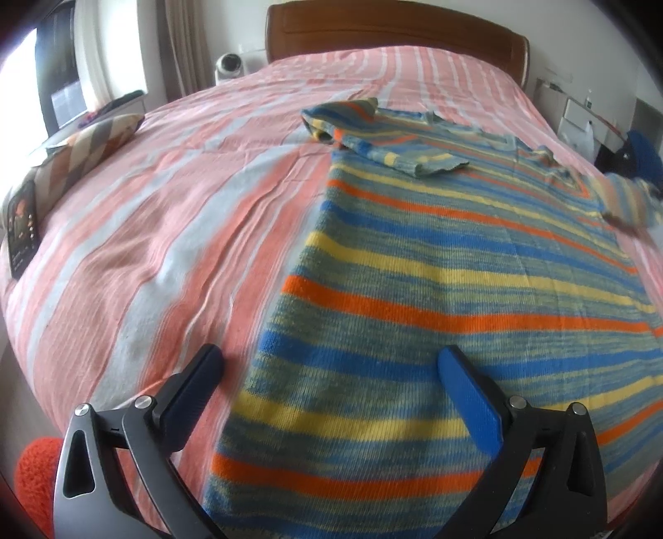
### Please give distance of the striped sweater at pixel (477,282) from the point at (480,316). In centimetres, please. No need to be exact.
2 cm

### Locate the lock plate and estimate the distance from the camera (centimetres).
Not in this picture

